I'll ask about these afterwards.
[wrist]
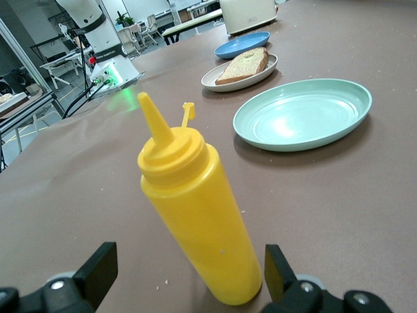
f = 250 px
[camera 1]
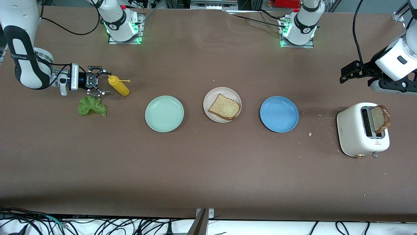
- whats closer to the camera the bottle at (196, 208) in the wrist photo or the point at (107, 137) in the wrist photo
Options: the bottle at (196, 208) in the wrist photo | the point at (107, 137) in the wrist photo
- the bottle at (196, 208) in the wrist photo
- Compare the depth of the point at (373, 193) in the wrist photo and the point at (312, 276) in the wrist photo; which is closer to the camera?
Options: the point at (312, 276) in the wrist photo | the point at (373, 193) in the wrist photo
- the point at (312, 276) in the wrist photo
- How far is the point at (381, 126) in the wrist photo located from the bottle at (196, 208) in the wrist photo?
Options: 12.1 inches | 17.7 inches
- 12.1 inches
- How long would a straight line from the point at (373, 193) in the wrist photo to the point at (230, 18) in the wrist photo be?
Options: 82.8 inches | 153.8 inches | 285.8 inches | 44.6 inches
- 44.6 inches
